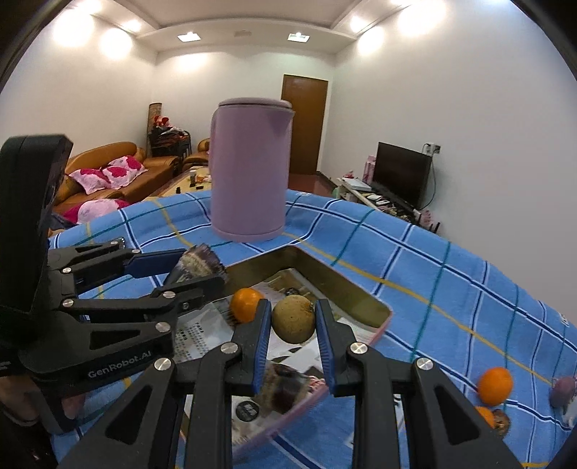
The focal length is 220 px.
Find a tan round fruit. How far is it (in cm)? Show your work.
Position in the image: (293, 315)
Edge pixels: (293, 294), (293, 343)
Span in the image = 343 − 294 = 49 px
Actual span ≈ 2.7 cm
Depth = focal length × actual span / span in the image = 220 × 2.7 / 49 = 12.1 cm
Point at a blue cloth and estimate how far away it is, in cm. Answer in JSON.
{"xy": [459, 313], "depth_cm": 22.8}
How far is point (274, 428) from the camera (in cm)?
9.6
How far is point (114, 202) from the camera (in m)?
1.048
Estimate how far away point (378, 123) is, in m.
2.106
